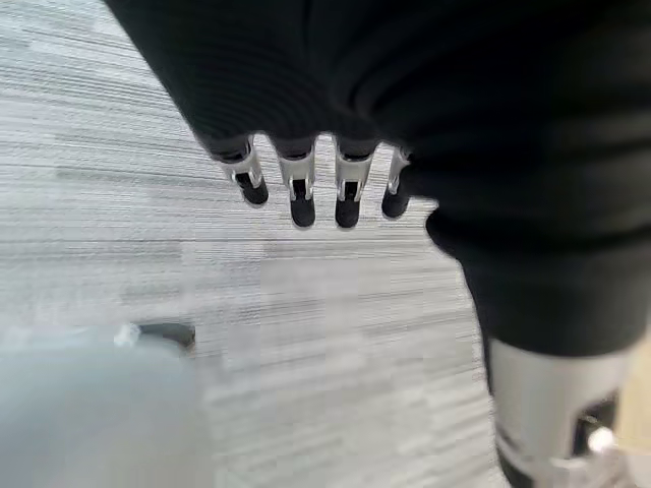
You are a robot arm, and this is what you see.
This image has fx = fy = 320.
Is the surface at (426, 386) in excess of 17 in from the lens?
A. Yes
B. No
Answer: A
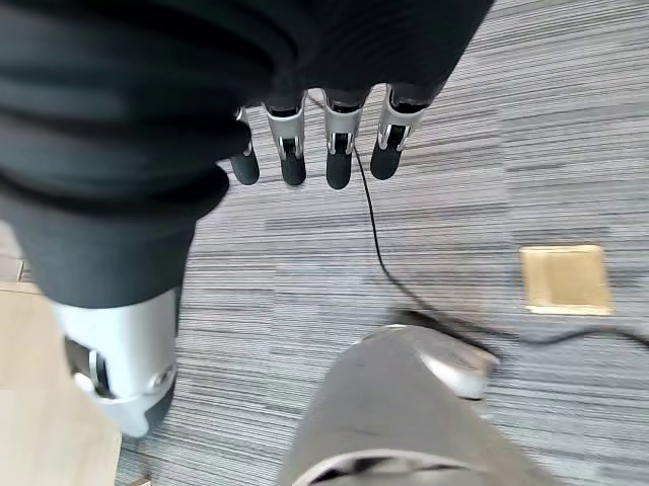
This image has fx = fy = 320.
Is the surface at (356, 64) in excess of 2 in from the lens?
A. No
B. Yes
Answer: B
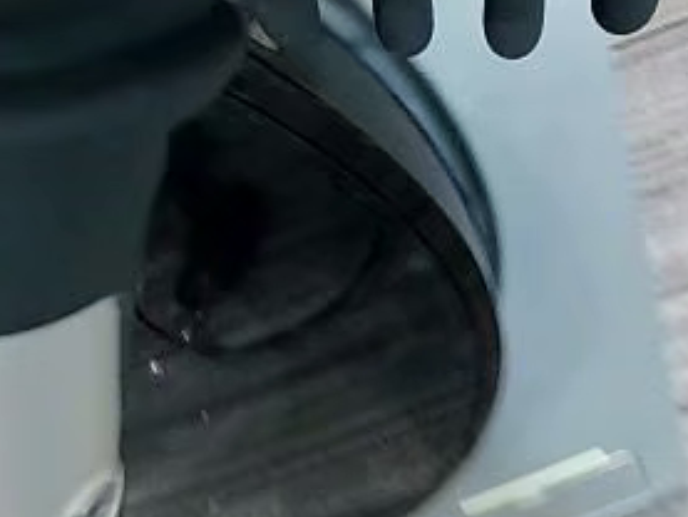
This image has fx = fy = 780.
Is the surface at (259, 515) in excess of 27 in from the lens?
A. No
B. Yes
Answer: A
